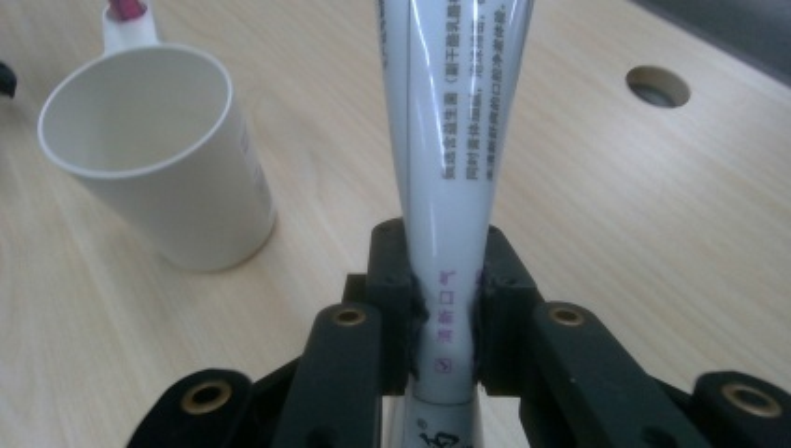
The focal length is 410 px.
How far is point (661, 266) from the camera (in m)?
0.244
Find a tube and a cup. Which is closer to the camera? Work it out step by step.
Tube: pixel (452, 42), depth ≈ 7.0 cm
Cup: pixel (144, 131), depth ≈ 20.7 cm
Depths: 7.0 < 20.7
Closer to the camera: tube
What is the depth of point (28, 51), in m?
0.327
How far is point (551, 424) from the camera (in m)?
0.065
